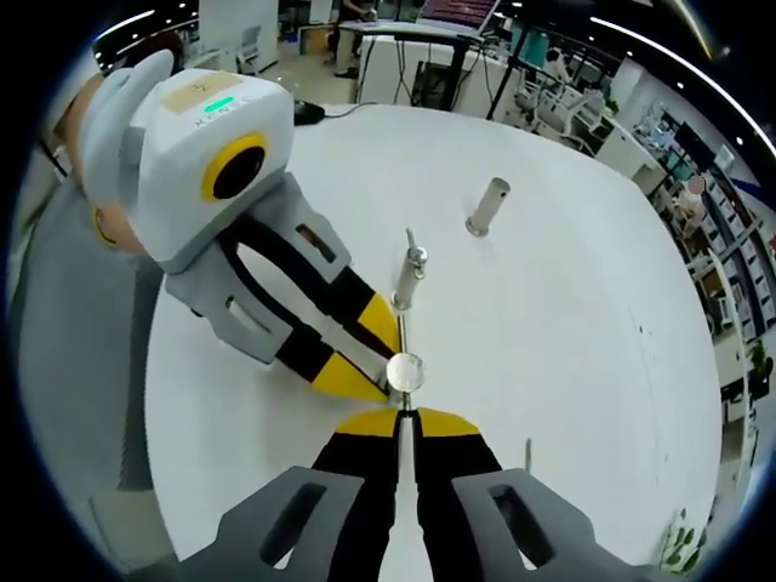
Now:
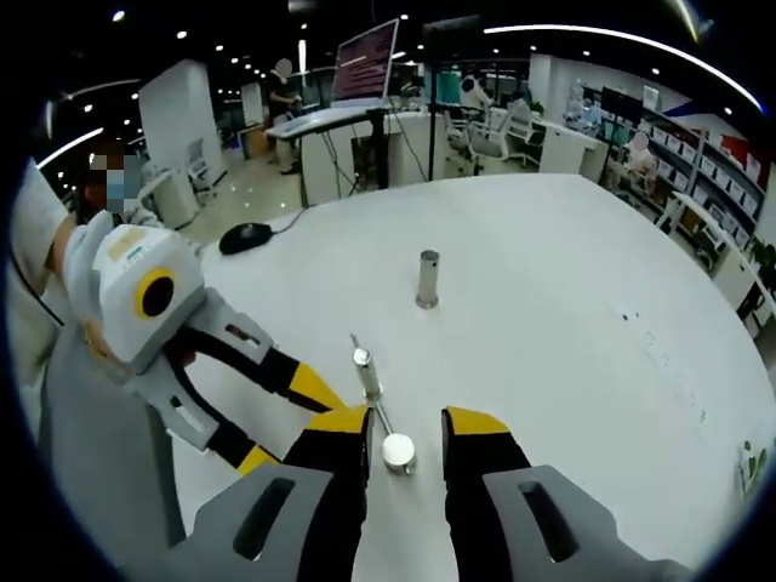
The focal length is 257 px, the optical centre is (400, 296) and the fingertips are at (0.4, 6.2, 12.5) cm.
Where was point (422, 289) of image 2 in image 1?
[478, 214]
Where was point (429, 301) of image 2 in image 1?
[479, 229]
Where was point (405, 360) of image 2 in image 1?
[443, 279]
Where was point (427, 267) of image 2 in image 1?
[494, 194]
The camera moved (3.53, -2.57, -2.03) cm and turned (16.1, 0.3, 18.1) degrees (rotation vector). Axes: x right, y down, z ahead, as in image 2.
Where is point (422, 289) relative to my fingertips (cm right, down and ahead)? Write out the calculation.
Same point in image 1: (478, 214)
Lens distortion: too large to triangulate
Depth by eye ≈ 27.4 cm
Right of the camera = (x − centre x) × depth / focal length = (422 − 400) × 27.4 / 257 = 2.3 cm
Down from the camera = (y − centre y) × depth / focal length = (289 − 296) × 27.4 / 257 = -0.7 cm
Offset = (right, down, depth) − fingertips = (2.3, -0.7, 27.4) − (0.4, 6.2, 12.5) = (1.9, -6.9, 14.9) cm
If I closed now, would that point be between the fingertips? no
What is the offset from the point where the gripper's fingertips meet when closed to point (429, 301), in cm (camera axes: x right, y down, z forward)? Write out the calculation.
Same point in image 1: (479, 229)
Lens distortion: too large to triangulate
Depth by eye ≈ 28.2 cm
Right of the camera = (x − centre x) × depth / focal length = (429 − 400) × 28.2 / 257 = 3.2 cm
Down from the camera = (y − centre y) × depth / focal length = (301 − 296) × 28.2 / 257 = 0.5 cm
Offset = (right, down, depth) − fingertips = (3.2, 0.5, 28.2) − (0.4, 6.2, 12.5) = (2.8, -5.7, 15.7) cm
If I closed now, would that point be between the fingertips? no
